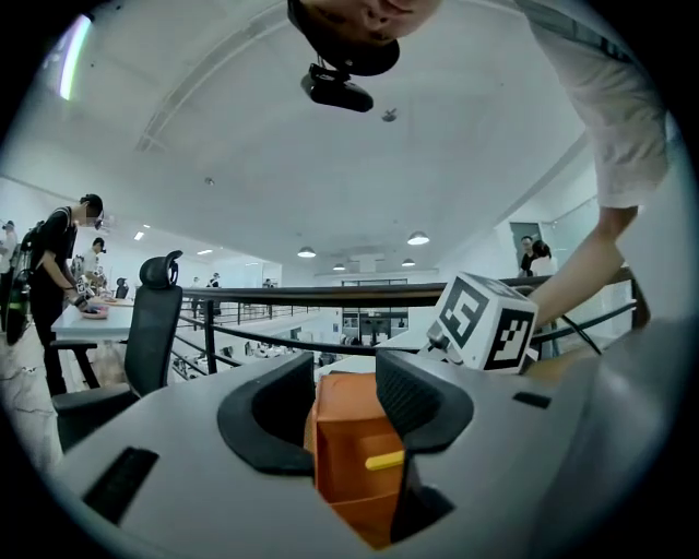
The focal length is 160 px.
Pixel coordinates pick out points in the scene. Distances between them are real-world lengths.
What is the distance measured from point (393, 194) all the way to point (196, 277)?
6.679 meters

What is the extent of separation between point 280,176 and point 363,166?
148.7 centimetres

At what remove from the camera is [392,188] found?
2978 millimetres

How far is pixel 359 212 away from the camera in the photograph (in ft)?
12.235

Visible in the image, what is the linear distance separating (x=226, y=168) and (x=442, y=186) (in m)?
4.012

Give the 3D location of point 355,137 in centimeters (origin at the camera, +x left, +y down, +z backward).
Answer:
(-8.3, -201.6, -195.9)

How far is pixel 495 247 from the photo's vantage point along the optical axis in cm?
246.4

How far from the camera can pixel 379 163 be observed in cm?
241.7

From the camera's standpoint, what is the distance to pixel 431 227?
4.260 metres

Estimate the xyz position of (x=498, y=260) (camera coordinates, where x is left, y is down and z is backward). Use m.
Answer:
(-2.716, -0.289, -2.396)

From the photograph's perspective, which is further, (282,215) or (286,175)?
(282,215)

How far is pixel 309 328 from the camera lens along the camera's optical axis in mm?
6782

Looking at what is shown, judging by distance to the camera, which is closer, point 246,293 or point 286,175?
point 246,293

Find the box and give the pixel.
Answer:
(350, 464)

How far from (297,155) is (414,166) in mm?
1960

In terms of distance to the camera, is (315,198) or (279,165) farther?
(315,198)

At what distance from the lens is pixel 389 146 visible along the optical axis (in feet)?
6.902

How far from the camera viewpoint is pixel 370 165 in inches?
97.37
